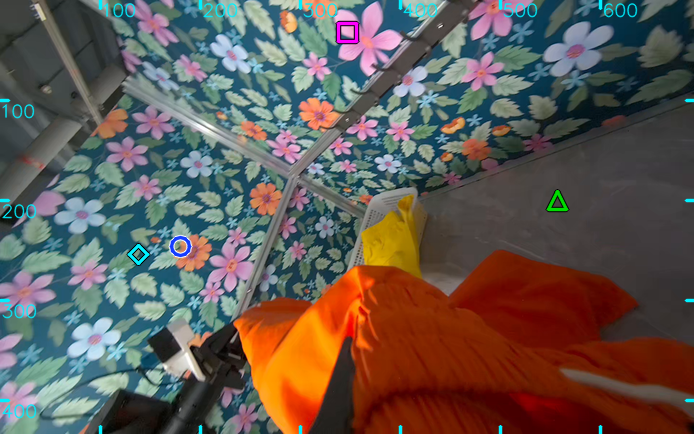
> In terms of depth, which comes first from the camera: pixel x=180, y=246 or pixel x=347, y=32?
pixel x=347, y=32
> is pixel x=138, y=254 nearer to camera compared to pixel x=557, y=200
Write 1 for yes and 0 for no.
0
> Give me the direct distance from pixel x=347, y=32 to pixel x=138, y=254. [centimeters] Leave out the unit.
78.7
